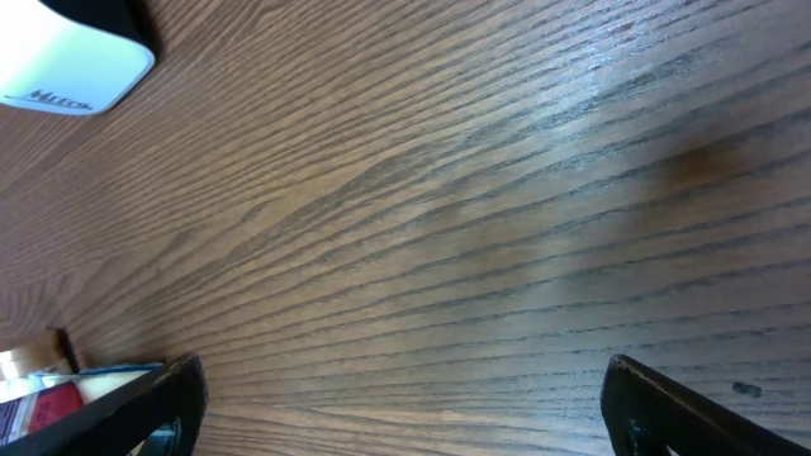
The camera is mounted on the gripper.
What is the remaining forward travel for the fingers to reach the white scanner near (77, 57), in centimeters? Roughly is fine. About 15cm
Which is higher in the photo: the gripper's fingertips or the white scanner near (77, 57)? The white scanner near (77, 57)
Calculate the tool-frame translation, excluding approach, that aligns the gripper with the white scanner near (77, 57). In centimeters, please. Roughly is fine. Left 17cm, then up 6cm
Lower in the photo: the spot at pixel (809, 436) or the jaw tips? The spot at pixel (809, 436)
